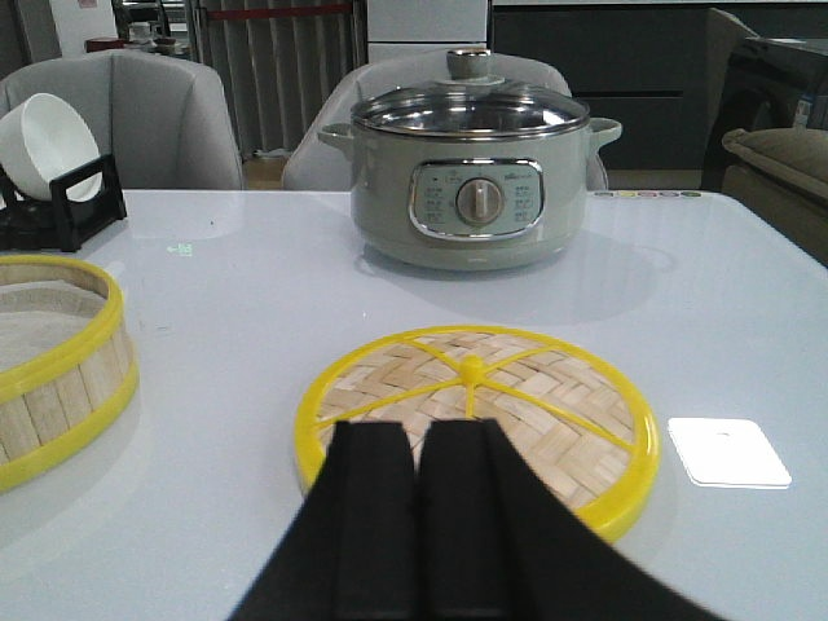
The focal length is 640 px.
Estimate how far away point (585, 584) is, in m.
0.071
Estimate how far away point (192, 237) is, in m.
0.730
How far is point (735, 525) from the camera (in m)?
0.336
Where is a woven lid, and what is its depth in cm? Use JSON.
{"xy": [576, 419], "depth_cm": 36.6}
